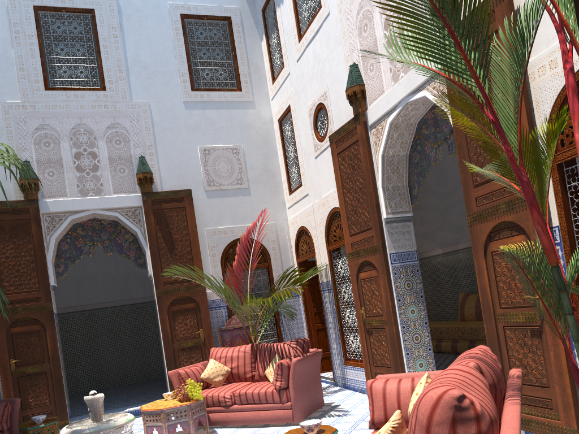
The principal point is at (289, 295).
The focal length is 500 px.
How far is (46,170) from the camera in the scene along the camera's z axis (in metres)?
5.47

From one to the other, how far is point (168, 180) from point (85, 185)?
919 millimetres

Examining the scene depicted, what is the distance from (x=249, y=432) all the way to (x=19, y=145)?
401 cm

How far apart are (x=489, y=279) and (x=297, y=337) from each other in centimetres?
349

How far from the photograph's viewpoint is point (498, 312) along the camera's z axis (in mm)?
3020

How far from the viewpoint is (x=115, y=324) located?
26.9 feet

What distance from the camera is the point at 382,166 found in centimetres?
413

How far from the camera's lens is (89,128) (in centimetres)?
564

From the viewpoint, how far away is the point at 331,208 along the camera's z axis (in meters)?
5.12

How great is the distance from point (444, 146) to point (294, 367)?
4355 millimetres

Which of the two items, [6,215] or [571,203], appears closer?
[571,203]

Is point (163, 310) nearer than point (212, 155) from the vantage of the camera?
Yes

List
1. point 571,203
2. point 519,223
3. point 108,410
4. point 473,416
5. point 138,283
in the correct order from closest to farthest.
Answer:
1. point 473,416
2. point 571,203
3. point 519,223
4. point 108,410
5. point 138,283

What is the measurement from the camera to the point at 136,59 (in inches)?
232

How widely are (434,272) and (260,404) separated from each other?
4.19 meters

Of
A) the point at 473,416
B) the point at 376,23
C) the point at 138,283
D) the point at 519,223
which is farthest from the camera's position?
the point at 138,283

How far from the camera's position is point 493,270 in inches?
119

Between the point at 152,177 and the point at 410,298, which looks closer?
the point at 410,298

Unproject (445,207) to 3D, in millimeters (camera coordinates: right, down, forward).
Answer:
(2197, -1243, 6984)

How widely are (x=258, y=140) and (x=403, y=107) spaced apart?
9.54 feet

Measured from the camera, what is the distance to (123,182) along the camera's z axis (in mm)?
5725

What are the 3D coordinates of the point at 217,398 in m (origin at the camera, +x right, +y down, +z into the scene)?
(-0.64, 0.92, 4.41)

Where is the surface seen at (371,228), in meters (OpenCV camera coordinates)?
(0.71, -0.58, 4.29)
